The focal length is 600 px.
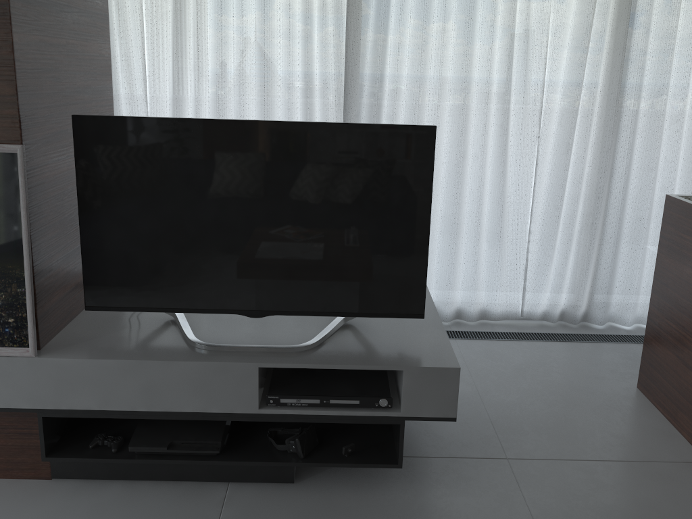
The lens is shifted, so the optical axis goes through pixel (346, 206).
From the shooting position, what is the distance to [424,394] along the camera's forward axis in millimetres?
2021

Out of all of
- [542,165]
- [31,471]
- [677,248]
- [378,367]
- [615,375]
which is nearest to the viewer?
[378,367]

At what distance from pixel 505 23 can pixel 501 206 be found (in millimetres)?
1004

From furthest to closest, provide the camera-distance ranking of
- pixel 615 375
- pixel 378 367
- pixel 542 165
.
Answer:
pixel 542 165, pixel 615 375, pixel 378 367

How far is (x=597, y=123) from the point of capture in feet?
11.1

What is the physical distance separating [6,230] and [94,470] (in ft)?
3.01

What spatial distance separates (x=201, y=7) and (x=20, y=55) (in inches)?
59.6

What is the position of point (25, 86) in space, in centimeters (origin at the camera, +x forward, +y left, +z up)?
(189, 101, 38)

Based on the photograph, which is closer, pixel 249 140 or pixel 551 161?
pixel 249 140

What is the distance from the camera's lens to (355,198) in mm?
2080

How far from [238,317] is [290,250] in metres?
0.43

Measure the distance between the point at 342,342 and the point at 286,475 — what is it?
515 millimetres

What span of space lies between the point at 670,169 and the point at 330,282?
2.35 meters

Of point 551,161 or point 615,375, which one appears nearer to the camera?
point 615,375

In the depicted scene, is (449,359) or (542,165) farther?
(542,165)

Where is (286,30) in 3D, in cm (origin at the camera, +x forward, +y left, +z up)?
(325, 32, 96)

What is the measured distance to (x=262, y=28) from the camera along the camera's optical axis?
3211 mm

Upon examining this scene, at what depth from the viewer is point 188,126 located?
2018 millimetres

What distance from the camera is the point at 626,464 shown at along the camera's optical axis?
2326mm

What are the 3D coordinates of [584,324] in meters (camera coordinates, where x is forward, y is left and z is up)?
(3.65, -1.46, -0.72)

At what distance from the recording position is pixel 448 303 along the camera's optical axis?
3.55m

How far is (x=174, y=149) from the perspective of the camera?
204 centimetres

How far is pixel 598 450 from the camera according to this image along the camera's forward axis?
7.90 ft
